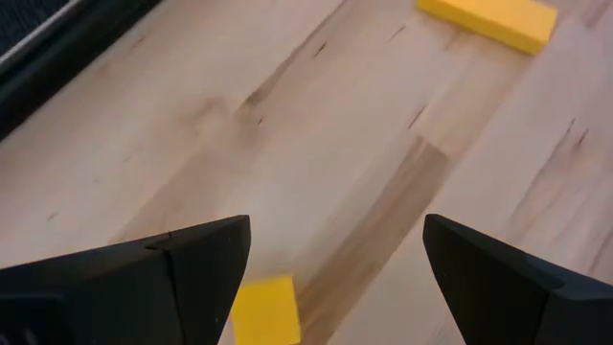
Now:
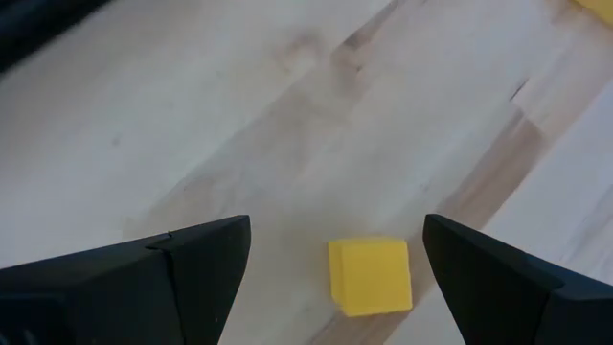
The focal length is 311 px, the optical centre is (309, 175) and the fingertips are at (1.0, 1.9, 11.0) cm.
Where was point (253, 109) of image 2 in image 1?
[167, 171]
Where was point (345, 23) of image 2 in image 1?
[244, 83]
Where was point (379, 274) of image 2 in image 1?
[269, 311]
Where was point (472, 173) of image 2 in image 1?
[378, 201]
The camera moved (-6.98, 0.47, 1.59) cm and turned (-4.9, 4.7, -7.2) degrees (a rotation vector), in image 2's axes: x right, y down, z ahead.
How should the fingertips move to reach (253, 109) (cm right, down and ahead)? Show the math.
Match in image 1: (167, 171)
Lens distortion: small
Without the rotation = (167, 171) rotated by (4.9, -4.7, 7.2) degrees = (137, 123)
Parallax in x = 137 − 253 = -116 px
Pixels from centre = 137 − 309 = -172 px
Depth = (focal length × move right − pixels from centre × move ahead) / parallax = (311 × (-6.98) − (-172) × 1.59) / (-116) = (-2170.78 − (-273.48)) / (-116) = -1897.3 / (-116) = 16.4 cm
Right of the camera = (x − centre x) × depth / focal length = (253 − 309) × 16.4 / 311 = -3.0 cm
Down from the camera = (y − centre y) × depth / focal length = (109 − 175) × 16.4 / 311 = -3.5 cm
From the fingertips = (right, down, depth) − fingertips = (-3.0, -3.5, 16.4) − (1.0, 1.9, 11.0) = (-4.0, -5.4, 5.4) cm
Would closing now pinch that exact spot? no
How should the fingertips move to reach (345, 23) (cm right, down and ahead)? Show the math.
Match in image 1: (244, 83)
Lens distortion: small
Without the rotation = (244, 83) rotated by (4.9, -4.7, 7.2) degrees = (229, 42)
Parallax in x = 229 − 345 = -116 px
Pixels from centre = 229 − 309 = -80 px
Depth = (focal length × move right − pixels from centre × move ahead) / parallax = (311 × (-6.98) − (-80) × 1.59) / (-116) = (-2170.78 − (-127.2)) / (-116) = -2043.58 / (-116) = 17.6 cm
Right of the camera = (x − centre x) × depth / focal length = (345 − 309) × 17.6 / 311 = 2.0 cm
Down from the camera = (y − centre y) × depth / focal length = (23 − 175) × 17.6 / 311 = -8.6 cm
From the fingertips = (right, down, depth) − fingertips = (2.0, -8.6, 17.6) − (1.0, 1.9, 11.0) = (1.0, -10.5, 6.6) cm
Would closing now pinch that exact spot? no
